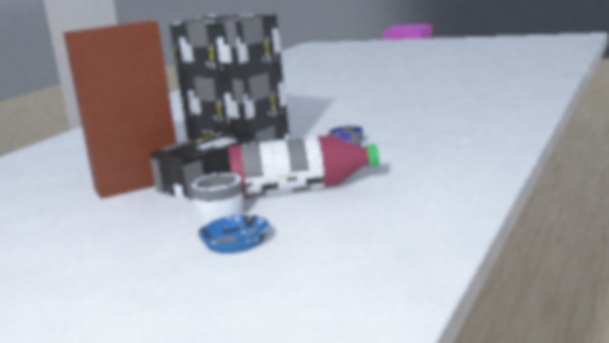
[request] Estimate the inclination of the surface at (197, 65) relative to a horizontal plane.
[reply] About 90 deg.
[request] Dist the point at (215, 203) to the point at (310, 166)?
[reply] About 13.4 cm.
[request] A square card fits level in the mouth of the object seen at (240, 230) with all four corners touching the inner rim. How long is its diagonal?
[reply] About 7.6 cm.
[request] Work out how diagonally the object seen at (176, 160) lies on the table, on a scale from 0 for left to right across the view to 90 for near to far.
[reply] About 47 deg.
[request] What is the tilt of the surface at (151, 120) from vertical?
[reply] About 0 deg.
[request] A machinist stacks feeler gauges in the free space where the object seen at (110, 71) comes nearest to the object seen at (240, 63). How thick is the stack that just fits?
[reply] About 5.7 cm.
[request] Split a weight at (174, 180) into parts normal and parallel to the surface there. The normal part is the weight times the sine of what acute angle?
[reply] About 0 deg.
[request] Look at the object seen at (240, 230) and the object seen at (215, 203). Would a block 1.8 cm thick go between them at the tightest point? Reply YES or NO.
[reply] NO.
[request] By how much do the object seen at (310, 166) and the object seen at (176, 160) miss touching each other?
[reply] About 2.4 cm.
